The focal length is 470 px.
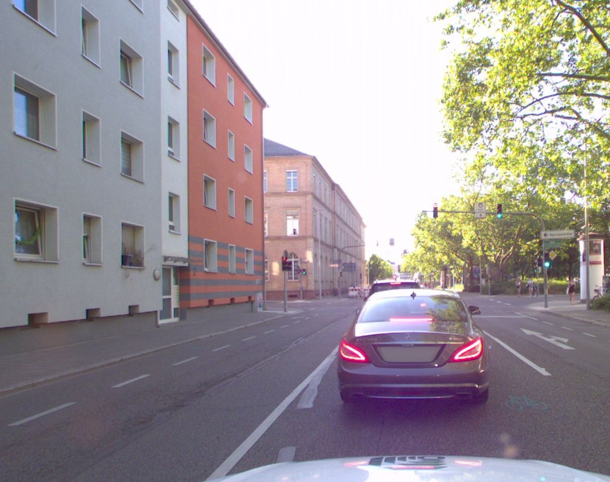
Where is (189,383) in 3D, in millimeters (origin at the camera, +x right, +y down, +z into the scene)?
(-1780, 2311, 7989)

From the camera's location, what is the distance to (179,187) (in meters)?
19.3

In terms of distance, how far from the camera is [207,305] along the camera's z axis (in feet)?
70.3

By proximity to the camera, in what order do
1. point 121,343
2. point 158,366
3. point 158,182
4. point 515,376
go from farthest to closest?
point 158,182
point 121,343
point 158,366
point 515,376

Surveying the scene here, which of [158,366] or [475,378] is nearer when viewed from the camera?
[475,378]

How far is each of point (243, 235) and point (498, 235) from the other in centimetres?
2957

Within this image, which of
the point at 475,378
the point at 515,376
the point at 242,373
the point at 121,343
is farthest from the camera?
the point at 121,343

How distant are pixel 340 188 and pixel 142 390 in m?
53.3

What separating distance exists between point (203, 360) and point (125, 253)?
651 centimetres

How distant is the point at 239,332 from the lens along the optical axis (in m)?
16.8

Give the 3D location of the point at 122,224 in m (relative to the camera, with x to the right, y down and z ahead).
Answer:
(-5.36, -0.43, 15.96)

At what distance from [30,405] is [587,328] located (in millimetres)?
14516

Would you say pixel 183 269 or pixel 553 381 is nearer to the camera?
pixel 553 381

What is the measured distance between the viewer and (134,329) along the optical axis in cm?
1615

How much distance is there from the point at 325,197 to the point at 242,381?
4713cm

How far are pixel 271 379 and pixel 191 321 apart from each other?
12770mm

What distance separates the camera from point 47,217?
13.0m

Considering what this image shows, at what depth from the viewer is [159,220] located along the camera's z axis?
1758cm

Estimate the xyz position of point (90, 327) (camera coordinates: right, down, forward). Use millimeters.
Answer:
(-5639, 2408, 14116)

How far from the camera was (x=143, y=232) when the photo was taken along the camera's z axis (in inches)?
655

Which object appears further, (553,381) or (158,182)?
(158,182)

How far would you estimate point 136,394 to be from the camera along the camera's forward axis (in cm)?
745

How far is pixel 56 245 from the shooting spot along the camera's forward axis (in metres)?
13.0
